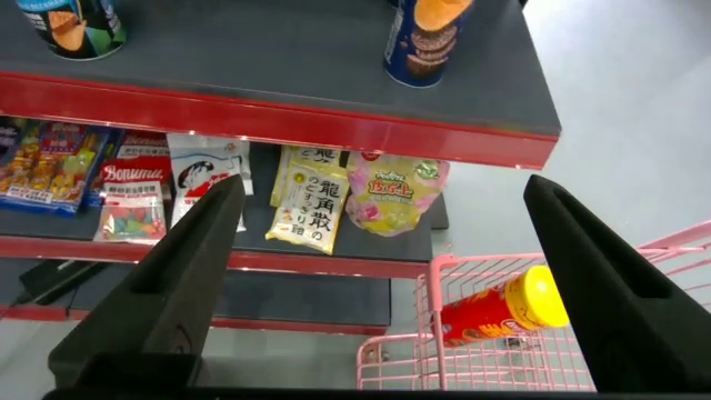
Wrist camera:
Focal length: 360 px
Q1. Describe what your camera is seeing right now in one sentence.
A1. Between my two dark gripper fingers I see store-style shelves with red edges holding bags of sweets and snacks and some cans, next to a pink wire basket with a container in it.

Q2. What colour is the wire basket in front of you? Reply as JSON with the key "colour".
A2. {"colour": "pink"}

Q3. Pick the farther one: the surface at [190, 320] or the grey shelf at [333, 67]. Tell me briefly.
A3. The grey shelf at [333, 67] sits farther back.

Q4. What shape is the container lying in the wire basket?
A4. Roughly cylindrical

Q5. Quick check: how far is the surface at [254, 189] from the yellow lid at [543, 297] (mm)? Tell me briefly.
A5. 561 mm

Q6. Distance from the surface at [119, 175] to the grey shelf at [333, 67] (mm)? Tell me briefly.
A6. Close to 539 mm.

